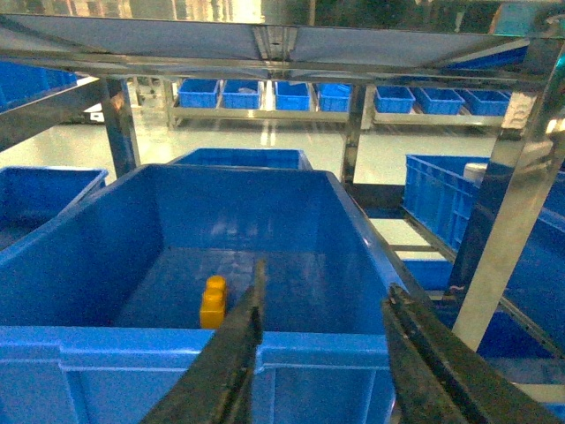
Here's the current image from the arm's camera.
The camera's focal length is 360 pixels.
**Question:** From the wrist camera's point of view, how high or low is the yellow block relative to the gripper's aim? [centimetres]
**Answer:** 26 cm down

**Question:** Which way is the yellow block from the gripper, left or right?
**Answer:** left

**Question:** How far must the end effector move forward until its tips are level with the yellow block? [centimetres]
**Answer:** approximately 27 cm

